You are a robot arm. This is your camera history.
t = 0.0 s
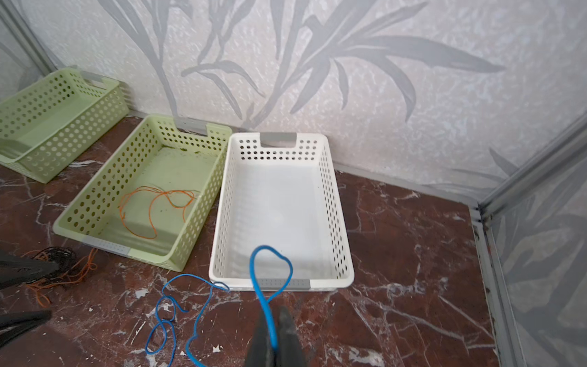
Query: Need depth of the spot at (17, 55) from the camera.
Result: The spot at (17, 55) sits about 551 mm away.
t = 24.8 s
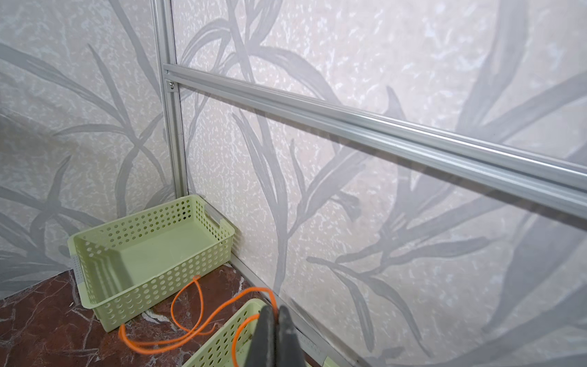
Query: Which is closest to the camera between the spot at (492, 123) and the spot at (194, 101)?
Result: Should be the spot at (492, 123).
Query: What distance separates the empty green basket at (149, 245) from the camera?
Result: 566 mm or so.
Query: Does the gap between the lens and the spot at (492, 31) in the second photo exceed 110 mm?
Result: yep
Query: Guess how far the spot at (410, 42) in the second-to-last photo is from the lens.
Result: It's roughly 394 mm from the lens.
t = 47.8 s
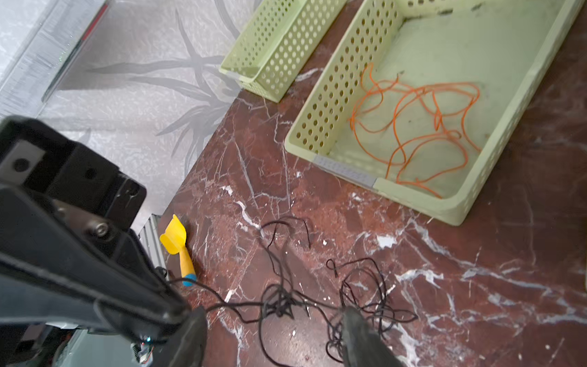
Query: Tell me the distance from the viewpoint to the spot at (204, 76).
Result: Looks like 648 mm.
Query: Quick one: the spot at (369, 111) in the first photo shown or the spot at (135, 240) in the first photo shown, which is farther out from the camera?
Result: My answer is the spot at (369, 111) in the first photo shown.
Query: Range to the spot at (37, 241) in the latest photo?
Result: 73 mm, roughly.
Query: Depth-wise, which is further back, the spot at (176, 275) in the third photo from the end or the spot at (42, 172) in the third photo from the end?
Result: The spot at (42, 172) in the third photo from the end is the farther one.
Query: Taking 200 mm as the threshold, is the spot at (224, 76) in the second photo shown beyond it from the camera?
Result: yep
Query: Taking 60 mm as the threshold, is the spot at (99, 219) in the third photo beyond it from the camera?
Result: yep
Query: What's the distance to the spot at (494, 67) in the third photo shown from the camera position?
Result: Roughly 287 mm.
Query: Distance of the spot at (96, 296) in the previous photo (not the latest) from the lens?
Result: The depth is 427 mm.
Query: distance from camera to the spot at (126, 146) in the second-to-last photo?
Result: The camera is 545 mm from the spot at (126, 146) in the second-to-last photo.
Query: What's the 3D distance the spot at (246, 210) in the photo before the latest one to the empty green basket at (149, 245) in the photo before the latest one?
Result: Around 275 mm.
